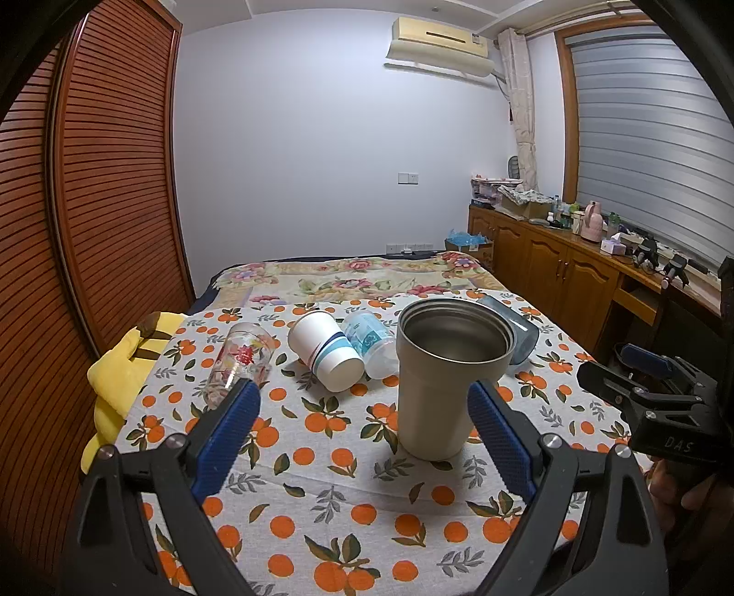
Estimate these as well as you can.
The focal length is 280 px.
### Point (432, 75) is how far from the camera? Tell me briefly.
Seen from the camera, point (432, 75) lies at a depth of 1.70 metres.

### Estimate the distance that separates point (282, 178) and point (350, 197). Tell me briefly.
Going straight from point (282, 178) to point (350, 197) covers 0.56 metres.

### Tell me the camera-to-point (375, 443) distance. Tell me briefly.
Point (375, 443) has a depth from the camera of 0.25 metres.

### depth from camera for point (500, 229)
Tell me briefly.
The depth of point (500, 229) is 1.88 metres.

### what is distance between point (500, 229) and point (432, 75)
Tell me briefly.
A straight line from point (500, 229) to point (432, 75) would be 1.41 metres long.

